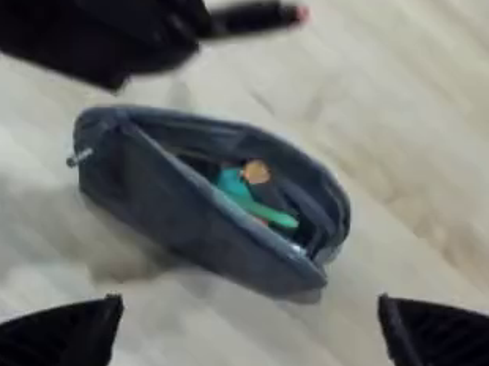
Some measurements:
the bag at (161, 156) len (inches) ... 9.2
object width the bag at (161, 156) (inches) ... 4.7
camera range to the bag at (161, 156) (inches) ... 16.6
